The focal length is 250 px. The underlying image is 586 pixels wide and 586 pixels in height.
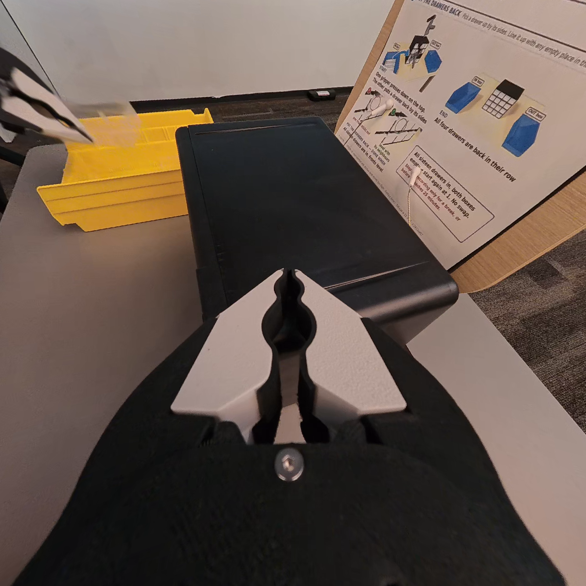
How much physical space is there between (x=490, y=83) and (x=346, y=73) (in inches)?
129.24

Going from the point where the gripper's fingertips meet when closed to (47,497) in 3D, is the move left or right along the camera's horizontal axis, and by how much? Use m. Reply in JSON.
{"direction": "left", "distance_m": 0.251}

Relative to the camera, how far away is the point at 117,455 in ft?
0.181

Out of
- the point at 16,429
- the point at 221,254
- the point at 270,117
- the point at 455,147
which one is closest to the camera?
the point at 221,254

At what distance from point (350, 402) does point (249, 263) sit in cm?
11.7

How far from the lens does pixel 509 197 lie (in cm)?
21.3

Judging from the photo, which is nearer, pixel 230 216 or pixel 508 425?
pixel 230 216

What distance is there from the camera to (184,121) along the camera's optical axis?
526 mm

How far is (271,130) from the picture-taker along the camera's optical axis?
10.25 inches

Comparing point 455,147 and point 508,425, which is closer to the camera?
point 455,147

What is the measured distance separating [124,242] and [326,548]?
52.6cm

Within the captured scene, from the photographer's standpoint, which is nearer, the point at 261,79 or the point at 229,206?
the point at 229,206

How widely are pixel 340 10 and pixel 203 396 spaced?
3422 millimetres

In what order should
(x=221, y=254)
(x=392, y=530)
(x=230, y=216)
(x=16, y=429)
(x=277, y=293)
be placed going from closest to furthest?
(x=392, y=530) → (x=277, y=293) → (x=221, y=254) → (x=230, y=216) → (x=16, y=429)

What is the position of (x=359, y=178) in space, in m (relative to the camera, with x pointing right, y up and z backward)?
(0.060, 0.103, -0.221)

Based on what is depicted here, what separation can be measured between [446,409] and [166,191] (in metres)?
0.500

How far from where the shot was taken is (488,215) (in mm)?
226

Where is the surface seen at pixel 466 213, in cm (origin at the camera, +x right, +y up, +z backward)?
(17.0, 7.8, -24.1)

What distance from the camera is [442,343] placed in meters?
0.374

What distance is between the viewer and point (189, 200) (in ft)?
0.642

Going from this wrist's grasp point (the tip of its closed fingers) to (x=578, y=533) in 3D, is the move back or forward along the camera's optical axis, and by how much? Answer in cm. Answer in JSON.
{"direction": "forward", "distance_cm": 10.8}

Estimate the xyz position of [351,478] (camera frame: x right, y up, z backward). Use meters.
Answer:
(0.011, -0.036, -0.048)

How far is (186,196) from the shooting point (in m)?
0.199

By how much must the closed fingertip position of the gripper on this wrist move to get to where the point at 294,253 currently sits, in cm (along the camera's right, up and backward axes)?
(0.3, 1.4, -1.6)

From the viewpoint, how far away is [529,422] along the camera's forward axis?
1.046ft

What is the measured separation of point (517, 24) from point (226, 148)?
10.35 inches

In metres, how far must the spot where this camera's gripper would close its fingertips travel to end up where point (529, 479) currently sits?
0.382
